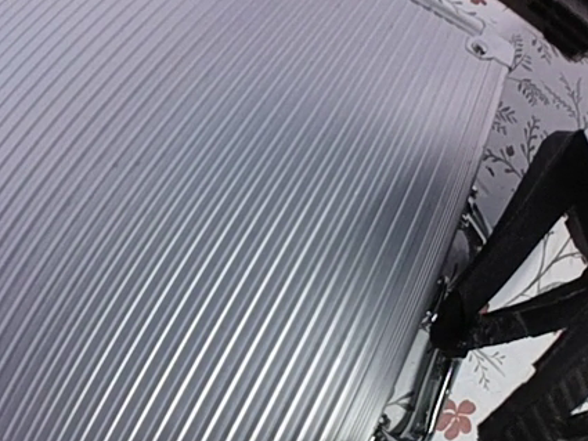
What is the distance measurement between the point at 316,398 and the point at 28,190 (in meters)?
0.09

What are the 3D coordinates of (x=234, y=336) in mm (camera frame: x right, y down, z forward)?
(-14, 27, 107)

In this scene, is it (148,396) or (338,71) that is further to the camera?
(338,71)

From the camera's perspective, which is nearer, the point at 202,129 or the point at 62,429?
the point at 62,429

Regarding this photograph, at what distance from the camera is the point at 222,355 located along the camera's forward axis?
0.342 ft

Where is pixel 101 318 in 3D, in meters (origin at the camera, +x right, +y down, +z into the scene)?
(-0.045, 0.022, 0.102)

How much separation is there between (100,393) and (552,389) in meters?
0.10

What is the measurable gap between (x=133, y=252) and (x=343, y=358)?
0.06 m

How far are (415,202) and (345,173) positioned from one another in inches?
0.84

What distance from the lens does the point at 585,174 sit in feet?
0.42

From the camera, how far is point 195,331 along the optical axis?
0.10m

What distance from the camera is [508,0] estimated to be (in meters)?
0.10

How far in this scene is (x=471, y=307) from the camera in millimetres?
137

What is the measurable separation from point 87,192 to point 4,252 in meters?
0.03

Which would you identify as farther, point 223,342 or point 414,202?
point 414,202

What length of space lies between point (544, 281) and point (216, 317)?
162 millimetres

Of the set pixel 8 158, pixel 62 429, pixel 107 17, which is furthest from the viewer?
pixel 107 17

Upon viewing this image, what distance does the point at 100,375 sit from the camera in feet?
0.32

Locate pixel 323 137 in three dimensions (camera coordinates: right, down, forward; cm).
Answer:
(0.8, -2.3, 13.0)

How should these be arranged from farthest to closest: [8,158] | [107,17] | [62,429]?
[107,17]
[8,158]
[62,429]

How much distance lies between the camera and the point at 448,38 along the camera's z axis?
15.7 cm

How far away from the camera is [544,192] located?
5.09 inches

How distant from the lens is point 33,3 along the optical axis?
133mm
